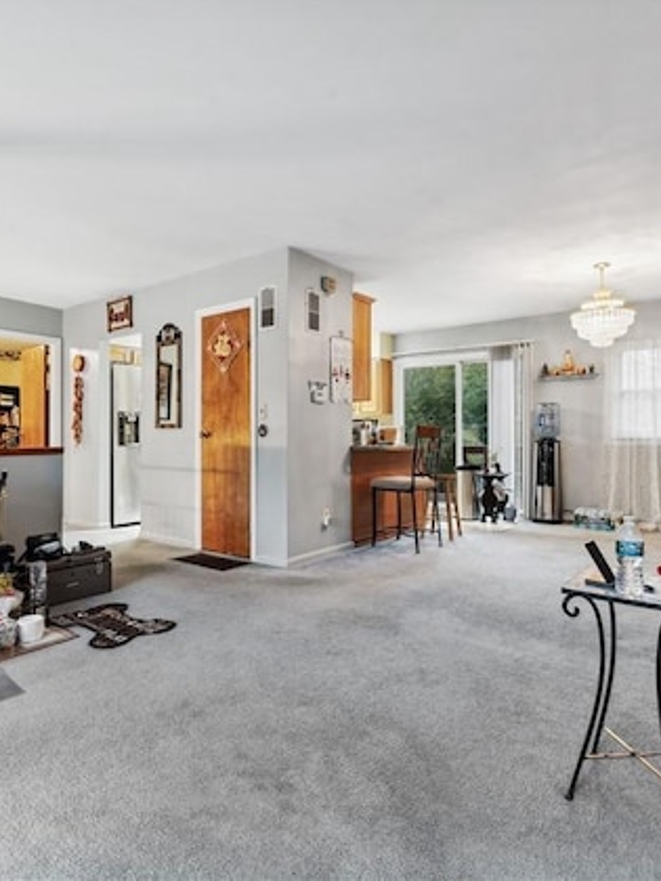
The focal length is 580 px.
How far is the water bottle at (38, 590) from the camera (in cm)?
318.8
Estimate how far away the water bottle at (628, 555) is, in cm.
160.6
